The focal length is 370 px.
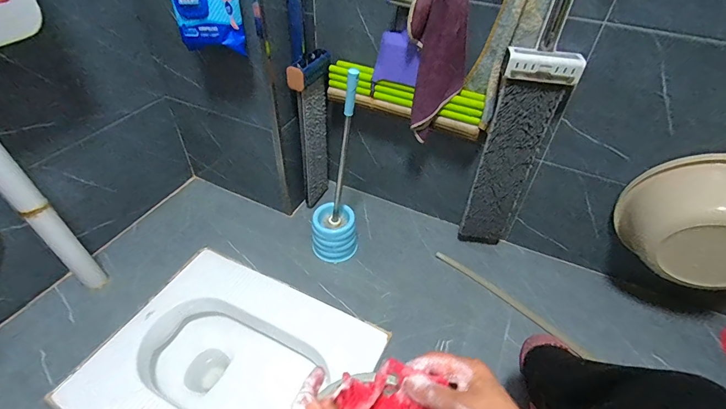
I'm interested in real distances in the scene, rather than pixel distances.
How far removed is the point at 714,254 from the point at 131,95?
1.311 meters

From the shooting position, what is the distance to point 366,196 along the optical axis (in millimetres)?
1153

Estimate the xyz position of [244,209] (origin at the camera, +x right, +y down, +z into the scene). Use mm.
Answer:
(-358, 14, 1107)

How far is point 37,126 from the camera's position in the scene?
0.758 metres

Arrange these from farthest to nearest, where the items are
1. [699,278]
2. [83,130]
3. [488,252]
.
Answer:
[488,252] → [83,130] → [699,278]

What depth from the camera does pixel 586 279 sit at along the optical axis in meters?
0.969

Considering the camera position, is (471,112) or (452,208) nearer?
(471,112)

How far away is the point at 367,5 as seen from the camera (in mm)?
804

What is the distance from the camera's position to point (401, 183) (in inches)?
42.98

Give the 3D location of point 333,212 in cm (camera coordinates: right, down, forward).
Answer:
(-7.7, 2.1, 95.5)

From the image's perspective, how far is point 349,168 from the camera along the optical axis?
1.130m

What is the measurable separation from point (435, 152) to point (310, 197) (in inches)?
15.32

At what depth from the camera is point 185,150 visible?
43.97 inches

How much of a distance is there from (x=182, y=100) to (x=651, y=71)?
3.469 feet

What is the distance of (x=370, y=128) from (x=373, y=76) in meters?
0.182

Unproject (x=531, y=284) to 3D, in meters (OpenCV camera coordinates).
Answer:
(0.434, 0.205, 0.944)

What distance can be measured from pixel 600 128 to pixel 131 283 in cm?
113.8

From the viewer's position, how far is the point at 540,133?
770 millimetres

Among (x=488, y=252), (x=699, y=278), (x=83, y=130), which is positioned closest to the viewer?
(x=699, y=278)

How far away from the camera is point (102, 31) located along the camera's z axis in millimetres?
824

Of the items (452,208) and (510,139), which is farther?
(452,208)

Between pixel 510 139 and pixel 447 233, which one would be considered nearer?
pixel 510 139

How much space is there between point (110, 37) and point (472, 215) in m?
0.961
